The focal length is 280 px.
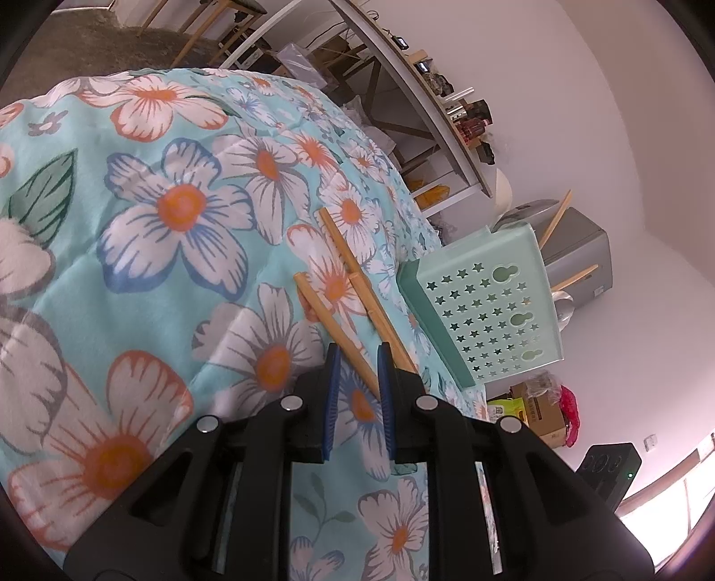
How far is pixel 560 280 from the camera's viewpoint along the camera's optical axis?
172.4 cm

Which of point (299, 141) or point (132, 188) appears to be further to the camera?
point (299, 141)

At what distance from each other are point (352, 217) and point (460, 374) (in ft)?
0.776

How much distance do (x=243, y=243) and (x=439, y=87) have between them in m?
1.358

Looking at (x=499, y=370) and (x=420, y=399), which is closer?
(x=420, y=399)

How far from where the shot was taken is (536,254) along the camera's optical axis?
8.14 inches

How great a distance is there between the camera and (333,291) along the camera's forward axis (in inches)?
5.71

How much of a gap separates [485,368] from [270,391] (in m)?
0.284

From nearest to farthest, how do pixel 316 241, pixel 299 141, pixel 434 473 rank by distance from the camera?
pixel 434 473 < pixel 316 241 < pixel 299 141

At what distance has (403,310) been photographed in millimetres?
238

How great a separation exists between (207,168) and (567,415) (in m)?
1.914

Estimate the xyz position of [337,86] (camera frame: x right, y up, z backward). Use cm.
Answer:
(-11.2, 101.9, -114.2)

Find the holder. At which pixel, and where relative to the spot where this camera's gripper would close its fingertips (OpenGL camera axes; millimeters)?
[487,309], offset (128, 11, -122)

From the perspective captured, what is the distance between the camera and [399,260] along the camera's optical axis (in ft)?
0.937

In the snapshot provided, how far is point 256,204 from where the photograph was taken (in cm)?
11.2

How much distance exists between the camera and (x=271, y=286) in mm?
105

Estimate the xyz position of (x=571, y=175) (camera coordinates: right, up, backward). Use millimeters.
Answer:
(1920, 991, -1786)

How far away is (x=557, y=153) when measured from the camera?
1.726 metres
